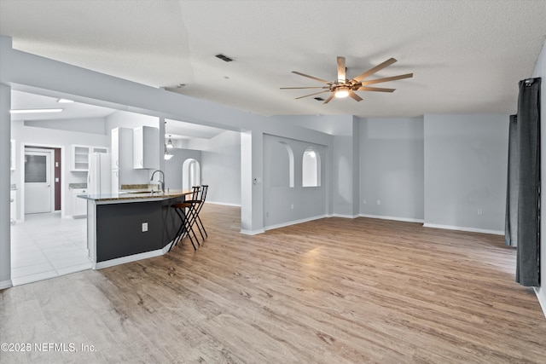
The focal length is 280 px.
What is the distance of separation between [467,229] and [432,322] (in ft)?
15.8

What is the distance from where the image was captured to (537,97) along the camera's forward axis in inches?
108

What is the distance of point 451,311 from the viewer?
2.38 meters

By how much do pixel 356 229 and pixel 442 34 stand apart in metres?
4.12

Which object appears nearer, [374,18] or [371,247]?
[374,18]

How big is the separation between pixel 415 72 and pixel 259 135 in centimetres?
285

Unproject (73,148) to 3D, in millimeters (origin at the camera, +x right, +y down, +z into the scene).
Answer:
(-5729, -957, 8008)

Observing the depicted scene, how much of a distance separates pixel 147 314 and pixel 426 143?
6503 millimetres

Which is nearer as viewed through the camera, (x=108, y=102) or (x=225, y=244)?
(x=108, y=102)

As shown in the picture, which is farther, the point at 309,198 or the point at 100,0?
the point at 309,198

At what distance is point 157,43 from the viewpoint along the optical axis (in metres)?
3.19

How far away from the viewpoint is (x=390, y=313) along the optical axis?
235 centimetres

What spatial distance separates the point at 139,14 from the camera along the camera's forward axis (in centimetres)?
251

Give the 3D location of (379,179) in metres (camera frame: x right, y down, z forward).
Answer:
(2.92, -0.07, 7.66)

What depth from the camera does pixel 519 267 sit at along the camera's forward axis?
9.27 ft

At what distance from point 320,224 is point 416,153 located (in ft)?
10.3

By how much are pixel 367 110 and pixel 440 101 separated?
65.8 inches

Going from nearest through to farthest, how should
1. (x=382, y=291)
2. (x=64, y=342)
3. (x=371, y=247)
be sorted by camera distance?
(x=64, y=342)
(x=382, y=291)
(x=371, y=247)

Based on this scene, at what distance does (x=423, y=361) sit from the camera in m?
1.73

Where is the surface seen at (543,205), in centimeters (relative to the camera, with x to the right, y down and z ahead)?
(247, 22, 254)

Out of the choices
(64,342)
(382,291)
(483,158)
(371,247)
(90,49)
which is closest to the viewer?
(64,342)

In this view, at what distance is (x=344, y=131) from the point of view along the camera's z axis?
7645mm

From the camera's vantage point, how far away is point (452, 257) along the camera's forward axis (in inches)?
158
